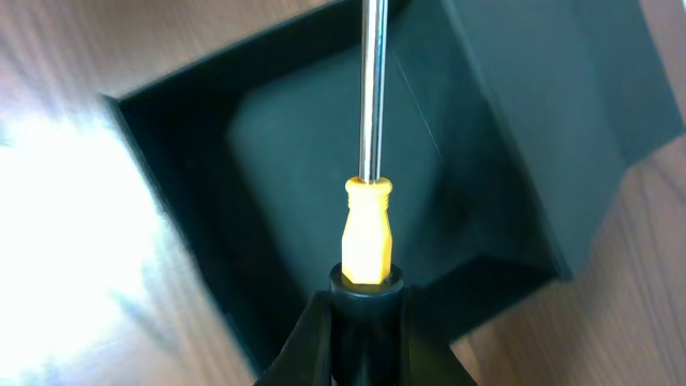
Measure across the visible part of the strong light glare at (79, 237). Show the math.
Physical size ≈ 14.2 cm
Edges: (79, 133), (79, 350)
Size in pixels = 350 − 133 = 217 px
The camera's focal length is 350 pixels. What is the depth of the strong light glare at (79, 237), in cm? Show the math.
Distance from the camera = focal length × physical size / size in pixels = 350 × 14.2 / 217 = 22.9 cm
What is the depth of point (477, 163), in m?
0.237
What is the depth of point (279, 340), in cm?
24.7
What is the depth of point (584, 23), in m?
0.292
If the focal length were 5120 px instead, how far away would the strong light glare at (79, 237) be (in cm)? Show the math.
Distance from the camera = focal length × physical size / size in pixels = 5120 × 14.2 / 217 = 335.0 cm
